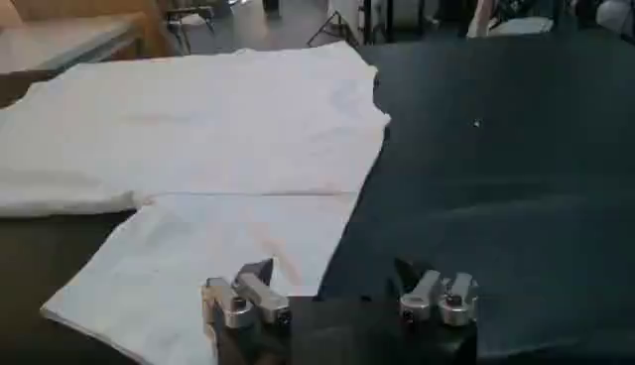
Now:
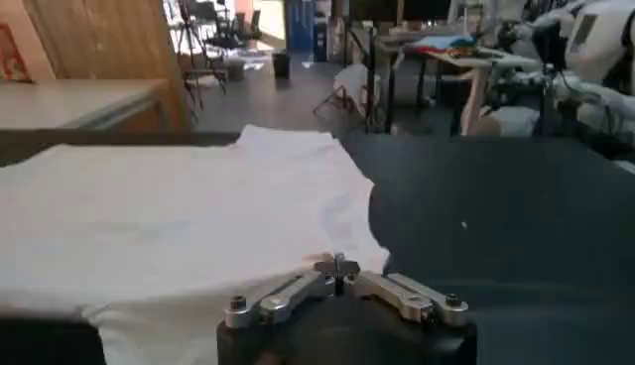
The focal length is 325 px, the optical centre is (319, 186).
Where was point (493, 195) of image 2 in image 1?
[505, 92]
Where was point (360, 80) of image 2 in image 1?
[356, 2]
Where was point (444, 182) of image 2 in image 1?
[451, 83]
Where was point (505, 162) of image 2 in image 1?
[518, 59]
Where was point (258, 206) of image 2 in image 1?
[255, 122]
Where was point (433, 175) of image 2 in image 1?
[439, 78]
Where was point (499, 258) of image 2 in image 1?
[513, 150]
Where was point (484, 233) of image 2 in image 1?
[497, 128]
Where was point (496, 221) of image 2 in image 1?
[509, 116]
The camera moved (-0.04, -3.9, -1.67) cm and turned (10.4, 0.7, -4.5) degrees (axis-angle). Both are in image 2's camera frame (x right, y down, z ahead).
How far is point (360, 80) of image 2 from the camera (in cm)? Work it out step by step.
Same point in image 1: (356, 2)
Lens distortion: small
Corrected for the turn = (356, 2) rotated by (-10.4, -0.7, 4.5) degrees = (360, 76)
Disparity in y = 76 - 80 = -4 px, too small to triangulate
Depth by eye: about 334.6 cm
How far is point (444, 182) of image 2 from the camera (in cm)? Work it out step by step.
Same point in image 1: (451, 83)
Lens distortion: small
Corrected for the turn = (451, 83) rotated by (-10.4, -0.7, 4.5) degrees = (447, 155)
Disparity in y = 155 - 182 = -27 px
Pixels from centre = 155 - 186 = -31 px
Depth = (focal length * move down - pixels from centre * move ahead) / disparity = (325 * (-3.9) - (-31) * (-1.67)) / (-27) = (-1267.5 - 51.77) / (-27) = -1319.27 / (-27) = 48.9 cm
